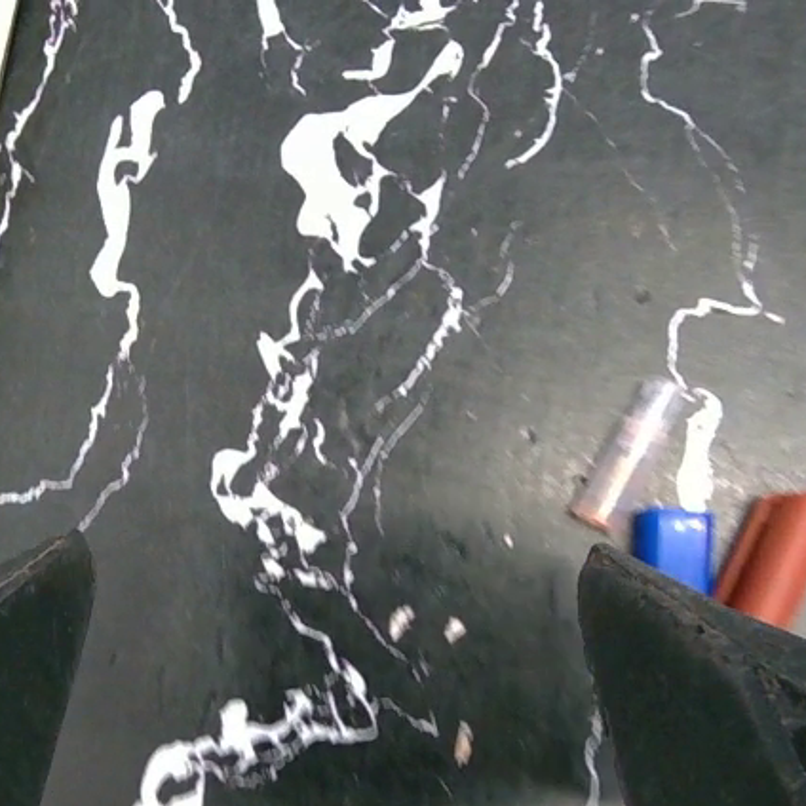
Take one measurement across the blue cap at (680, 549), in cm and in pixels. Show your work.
Real span: about 1.6 cm
Opposite edges: (630, 545), (713, 552)
Apparent span = sqrt((713 - 630)^2 + (552 - 545)^2) = 83 px
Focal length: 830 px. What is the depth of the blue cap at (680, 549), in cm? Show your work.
Depth = focal length * real span / apparent span = 830 * 1.6 / 83 = 16.0 cm
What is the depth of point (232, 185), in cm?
19.7
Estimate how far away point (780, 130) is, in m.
0.176
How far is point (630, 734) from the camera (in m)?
0.122
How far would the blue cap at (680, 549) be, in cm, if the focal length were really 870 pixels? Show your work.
Depth = focal length * real span / apparent span = 870 * 1.6 / 83 = 16.8 cm
